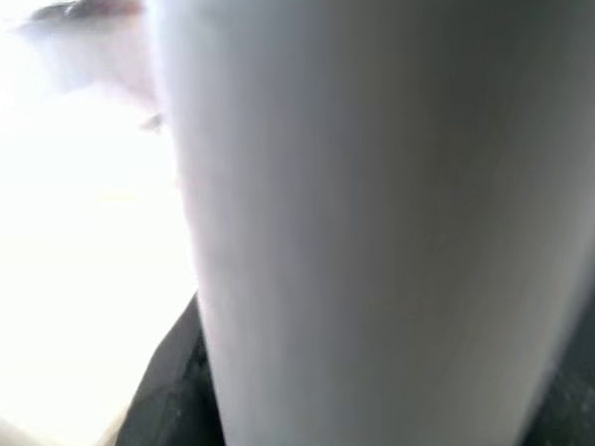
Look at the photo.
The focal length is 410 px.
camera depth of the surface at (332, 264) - 0.052 meters
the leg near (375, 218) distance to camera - 0.049 meters
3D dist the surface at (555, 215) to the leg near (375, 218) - 0.025 meters
